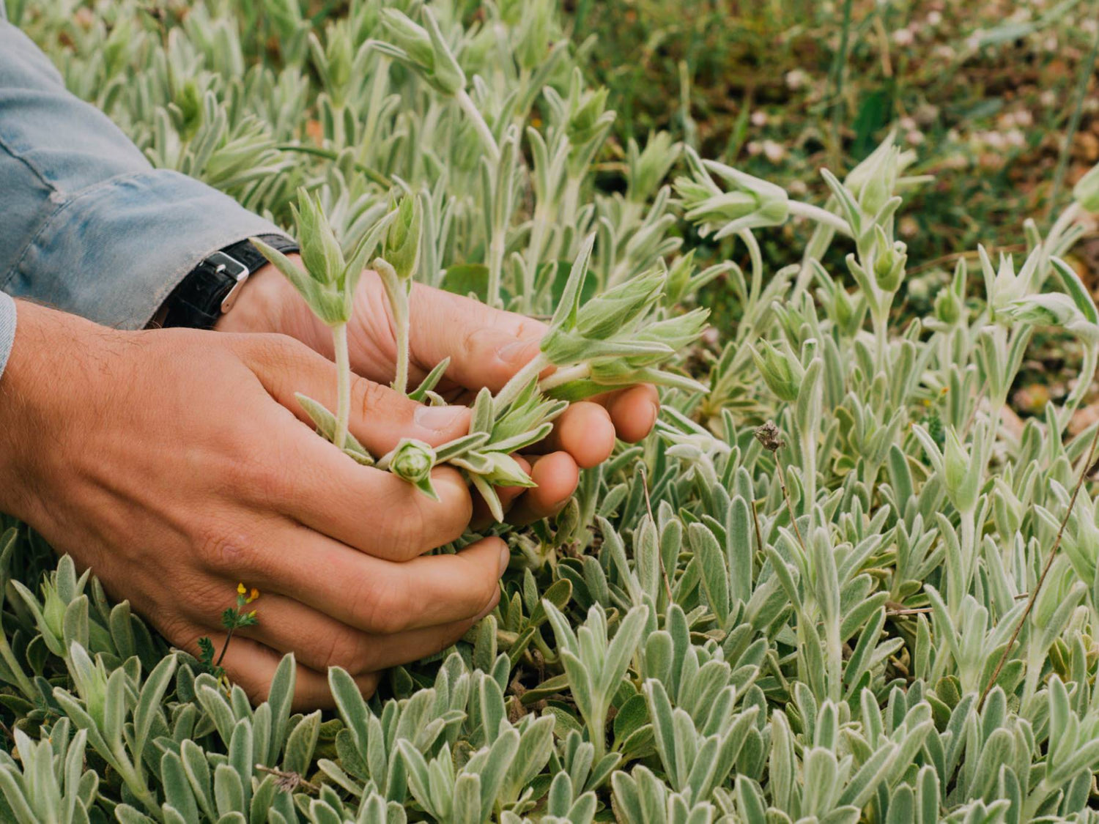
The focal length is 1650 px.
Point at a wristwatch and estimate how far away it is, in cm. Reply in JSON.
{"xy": [217, 283], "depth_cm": 56.5}
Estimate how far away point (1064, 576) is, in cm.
48.3
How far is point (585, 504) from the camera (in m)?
0.546
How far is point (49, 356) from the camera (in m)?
0.499
